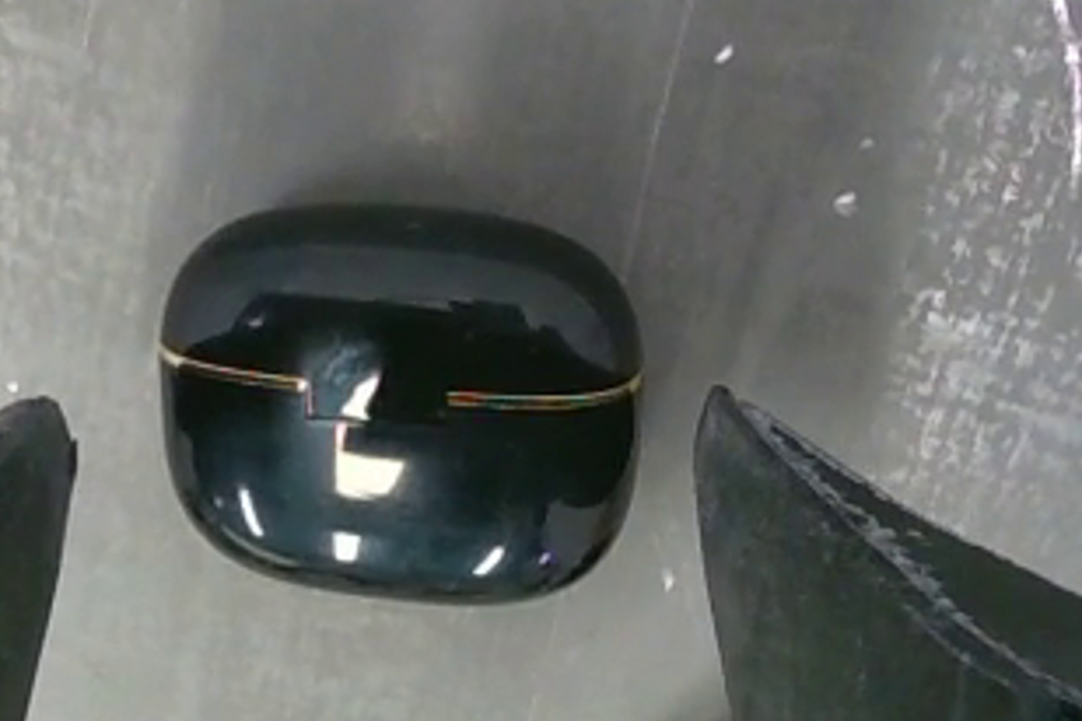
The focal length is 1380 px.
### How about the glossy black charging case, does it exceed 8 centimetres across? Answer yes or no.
no

